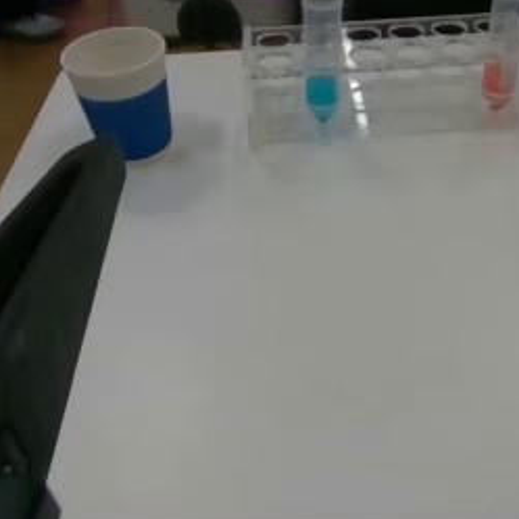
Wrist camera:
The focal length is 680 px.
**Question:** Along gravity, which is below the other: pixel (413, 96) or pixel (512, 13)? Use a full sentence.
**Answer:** The one that's lower is pixel (413, 96).

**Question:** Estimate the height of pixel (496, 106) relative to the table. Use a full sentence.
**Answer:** Relative to the table, the height of pixel (496, 106) is 1.7 centimeters.

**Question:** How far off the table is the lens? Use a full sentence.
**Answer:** The camera is 33.0 centimeters above the table.

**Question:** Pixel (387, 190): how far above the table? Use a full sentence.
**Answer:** Measured up from the table, pixel (387, 190) is at 0.0 centimeters.

